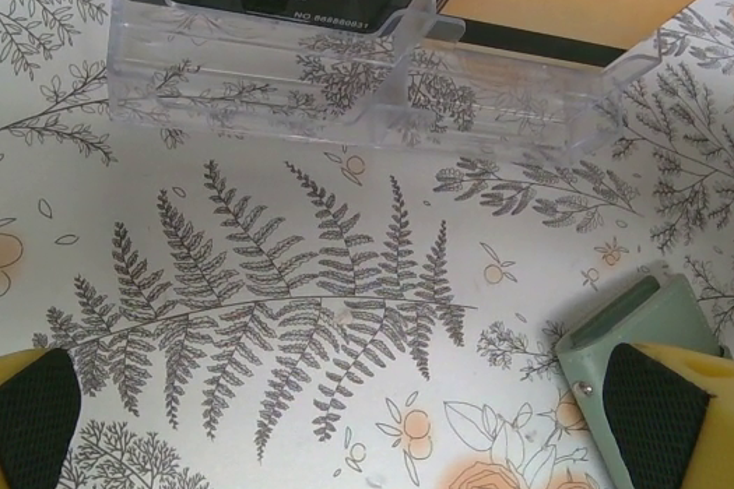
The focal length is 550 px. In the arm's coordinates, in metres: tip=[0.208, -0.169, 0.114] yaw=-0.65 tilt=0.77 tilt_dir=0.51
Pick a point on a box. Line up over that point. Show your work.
Box: at (298, 46)
Spot straight below the gripper: (233, 341)
Gap right in the picture ≈ 0.022 m
Gap up in the picture ≈ 0.111 m
Picture right, in the arm's axes = (cos(yaw), sin(yaw)) = (cos(-0.65), sin(-0.65)) = (0.796, -0.605)
Picture up, in the arm's axes = (-sin(yaw), cos(yaw)) = (0.605, 0.796)
Move = gap right × picture right + gap up × picture up = 0.022 × (0.796, -0.605) + 0.111 × (0.605, 0.796) = (0.085, 0.075) m
Goal = tip + move = (0.208, -0.169) + (0.085, 0.075) = (0.293, -0.094) m
Length of the move = √(0.085² + 0.075²) = 0.113 m
Lined up before the move (within 0.02 m)? 0.113 ≥ 0.02, so no
